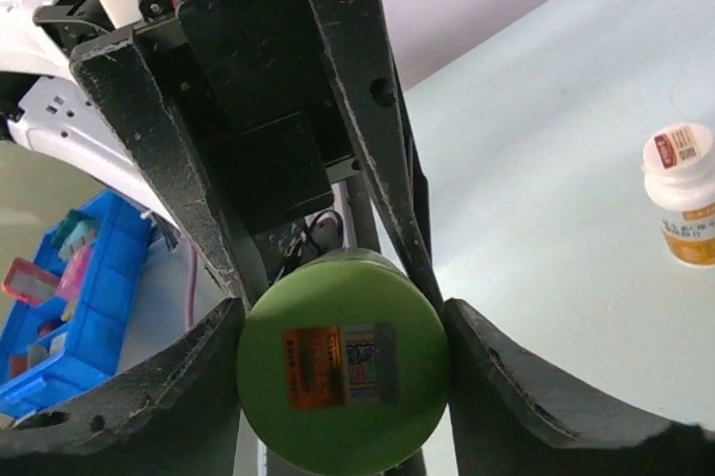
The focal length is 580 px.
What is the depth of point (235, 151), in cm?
20.9
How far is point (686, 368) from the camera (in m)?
0.372
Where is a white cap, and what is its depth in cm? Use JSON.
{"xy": [679, 152], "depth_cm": 34.2}
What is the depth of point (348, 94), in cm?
17.9
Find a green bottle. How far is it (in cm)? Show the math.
Pixel: (342, 346)
Edge pixels: (285, 278), (402, 460)
Apparent size = sqrt((402 - 285)^2 + (460 - 278)^2) = 216 px
Actual size: about 4.8 cm
Depth = focal length * actual size / apparent size = 580 * 4.8 / 216 = 12.9 cm
